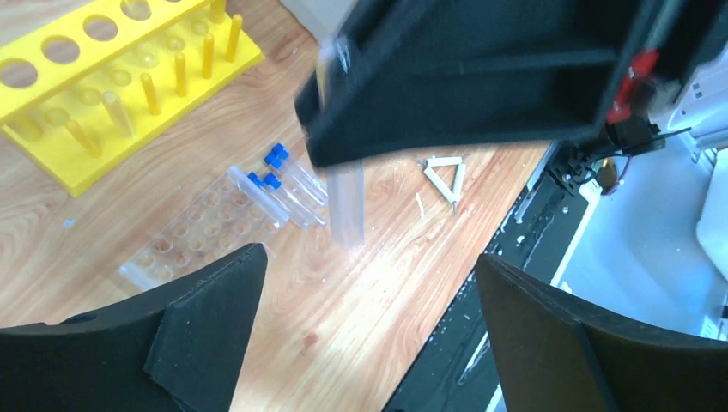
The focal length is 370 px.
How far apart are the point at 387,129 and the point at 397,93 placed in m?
0.010

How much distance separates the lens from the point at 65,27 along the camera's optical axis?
267 millimetres

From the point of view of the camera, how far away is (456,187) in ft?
1.610

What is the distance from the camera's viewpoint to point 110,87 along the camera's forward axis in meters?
0.340

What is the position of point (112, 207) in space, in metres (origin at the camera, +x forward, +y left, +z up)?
(0.337, 0.237, 0.002)

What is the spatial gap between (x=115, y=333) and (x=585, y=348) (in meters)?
0.088

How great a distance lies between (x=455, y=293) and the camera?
0.474 meters

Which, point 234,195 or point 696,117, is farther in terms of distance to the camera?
point 696,117

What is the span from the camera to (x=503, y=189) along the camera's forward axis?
1.764ft

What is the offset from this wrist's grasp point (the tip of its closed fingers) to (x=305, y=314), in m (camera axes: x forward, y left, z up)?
(0.243, 0.069, -0.092)

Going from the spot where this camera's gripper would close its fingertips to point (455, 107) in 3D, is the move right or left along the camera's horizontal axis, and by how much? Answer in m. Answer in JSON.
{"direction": "right", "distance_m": 0.024}

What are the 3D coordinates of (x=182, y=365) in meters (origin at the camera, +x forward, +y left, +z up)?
(0.088, 0.045, -0.037)

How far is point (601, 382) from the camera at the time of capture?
2.66 inches

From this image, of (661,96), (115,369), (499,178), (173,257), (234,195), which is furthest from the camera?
(499,178)

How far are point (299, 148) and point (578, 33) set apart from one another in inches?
14.00

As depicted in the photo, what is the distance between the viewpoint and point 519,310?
0.104m

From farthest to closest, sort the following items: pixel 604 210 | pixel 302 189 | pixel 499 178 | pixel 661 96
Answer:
pixel 604 210
pixel 499 178
pixel 302 189
pixel 661 96

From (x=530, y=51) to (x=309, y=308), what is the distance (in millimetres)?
354

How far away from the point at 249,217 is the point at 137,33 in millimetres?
184

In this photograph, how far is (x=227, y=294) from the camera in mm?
114

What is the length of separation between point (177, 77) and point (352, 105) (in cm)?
32.4

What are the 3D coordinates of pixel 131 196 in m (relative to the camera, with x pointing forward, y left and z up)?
(0.345, 0.224, 0.013)

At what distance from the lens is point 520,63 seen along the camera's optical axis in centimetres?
9.0

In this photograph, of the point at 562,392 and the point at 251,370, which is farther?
the point at 251,370

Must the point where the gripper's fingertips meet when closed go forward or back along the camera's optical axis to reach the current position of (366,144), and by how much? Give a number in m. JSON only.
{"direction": "back", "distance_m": 0.050}

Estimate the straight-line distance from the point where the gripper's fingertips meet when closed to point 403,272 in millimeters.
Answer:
307

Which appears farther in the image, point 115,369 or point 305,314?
point 305,314
